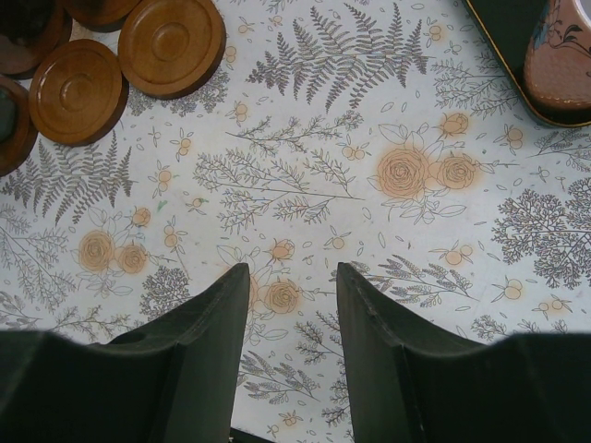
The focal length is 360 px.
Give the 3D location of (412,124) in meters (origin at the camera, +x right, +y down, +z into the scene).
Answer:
(0.095, -0.083, 0.295)

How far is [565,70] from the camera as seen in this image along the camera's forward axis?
0.692 ft

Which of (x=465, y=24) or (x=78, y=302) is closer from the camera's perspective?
(x=465, y=24)

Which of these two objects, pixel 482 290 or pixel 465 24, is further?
pixel 465 24

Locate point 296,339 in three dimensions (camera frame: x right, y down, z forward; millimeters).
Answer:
(1, 92, 295)

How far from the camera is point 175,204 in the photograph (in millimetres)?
331

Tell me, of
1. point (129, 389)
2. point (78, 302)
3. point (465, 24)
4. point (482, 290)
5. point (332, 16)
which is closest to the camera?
point (129, 389)

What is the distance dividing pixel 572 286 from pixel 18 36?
22.11 inches

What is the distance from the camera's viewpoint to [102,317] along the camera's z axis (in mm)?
334

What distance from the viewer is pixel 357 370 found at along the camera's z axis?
9.9 centimetres

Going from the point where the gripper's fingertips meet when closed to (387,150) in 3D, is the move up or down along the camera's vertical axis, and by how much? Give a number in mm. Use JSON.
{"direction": "up", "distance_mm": 80}

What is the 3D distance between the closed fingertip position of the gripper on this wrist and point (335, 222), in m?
0.15

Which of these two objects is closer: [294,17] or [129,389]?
[129,389]

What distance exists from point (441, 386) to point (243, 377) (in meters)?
0.28

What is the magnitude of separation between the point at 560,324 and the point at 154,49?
415mm

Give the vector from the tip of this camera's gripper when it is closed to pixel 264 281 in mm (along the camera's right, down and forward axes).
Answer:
(-25, 28, 157)

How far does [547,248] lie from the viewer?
0.26 meters

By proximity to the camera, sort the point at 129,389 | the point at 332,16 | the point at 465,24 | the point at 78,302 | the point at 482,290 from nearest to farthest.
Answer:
the point at 129,389, the point at 482,290, the point at 465,24, the point at 332,16, the point at 78,302

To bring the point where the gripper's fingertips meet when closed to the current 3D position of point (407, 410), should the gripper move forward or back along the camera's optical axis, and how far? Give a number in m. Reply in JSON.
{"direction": "back", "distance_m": 0.090}

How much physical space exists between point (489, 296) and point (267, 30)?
295mm

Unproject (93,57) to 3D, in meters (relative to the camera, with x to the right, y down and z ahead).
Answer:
(-0.202, -0.168, 0.358)

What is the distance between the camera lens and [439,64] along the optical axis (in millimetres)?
296

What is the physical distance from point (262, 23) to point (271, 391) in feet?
1.07

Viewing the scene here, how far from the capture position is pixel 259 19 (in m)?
0.34

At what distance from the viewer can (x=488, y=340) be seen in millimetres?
265

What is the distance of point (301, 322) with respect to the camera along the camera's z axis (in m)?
0.29

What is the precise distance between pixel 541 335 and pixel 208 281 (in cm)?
30.2
